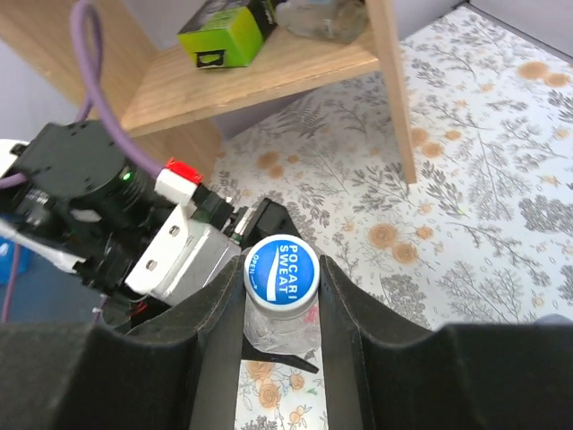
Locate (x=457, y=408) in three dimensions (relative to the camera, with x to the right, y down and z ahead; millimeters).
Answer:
(18, 20, 36)

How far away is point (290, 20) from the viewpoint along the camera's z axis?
0.425 m

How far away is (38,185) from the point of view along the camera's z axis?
0.198 metres

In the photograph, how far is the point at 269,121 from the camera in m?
0.729

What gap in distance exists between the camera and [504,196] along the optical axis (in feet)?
1.474

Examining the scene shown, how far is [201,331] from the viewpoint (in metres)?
0.073

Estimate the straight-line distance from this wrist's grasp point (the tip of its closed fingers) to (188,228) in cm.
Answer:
5.3

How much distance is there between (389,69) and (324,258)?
0.968 ft

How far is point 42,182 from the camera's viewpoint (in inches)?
7.80

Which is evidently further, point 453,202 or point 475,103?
point 475,103

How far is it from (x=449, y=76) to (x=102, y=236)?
598mm

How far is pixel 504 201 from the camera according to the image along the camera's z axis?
1.465 ft

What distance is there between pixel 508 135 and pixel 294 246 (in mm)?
494

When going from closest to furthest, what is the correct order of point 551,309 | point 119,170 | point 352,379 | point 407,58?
point 352,379, point 119,170, point 551,309, point 407,58

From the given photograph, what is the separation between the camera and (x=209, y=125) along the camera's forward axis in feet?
2.358

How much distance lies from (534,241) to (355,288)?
0.405 meters

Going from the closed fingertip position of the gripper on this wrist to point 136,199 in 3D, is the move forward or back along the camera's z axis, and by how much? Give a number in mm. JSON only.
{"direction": "forward", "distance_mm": 72}

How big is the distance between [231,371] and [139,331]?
0.139ft

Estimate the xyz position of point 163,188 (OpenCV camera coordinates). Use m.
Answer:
(-0.060, -0.015, 0.172)

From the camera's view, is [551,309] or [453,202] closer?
[551,309]

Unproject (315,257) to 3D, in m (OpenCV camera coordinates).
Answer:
(0.011, 0.014, 0.131)

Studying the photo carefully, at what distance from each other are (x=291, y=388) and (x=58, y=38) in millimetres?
515

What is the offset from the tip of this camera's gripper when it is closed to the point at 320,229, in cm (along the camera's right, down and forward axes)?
(5.3, -0.3, 38.6)

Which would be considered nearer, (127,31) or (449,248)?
(449,248)

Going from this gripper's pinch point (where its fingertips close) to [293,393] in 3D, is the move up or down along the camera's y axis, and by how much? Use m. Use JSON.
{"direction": "down", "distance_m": 0.193}

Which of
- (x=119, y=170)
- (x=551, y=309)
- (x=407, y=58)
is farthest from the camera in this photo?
(x=407, y=58)

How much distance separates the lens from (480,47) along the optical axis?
1.985ft
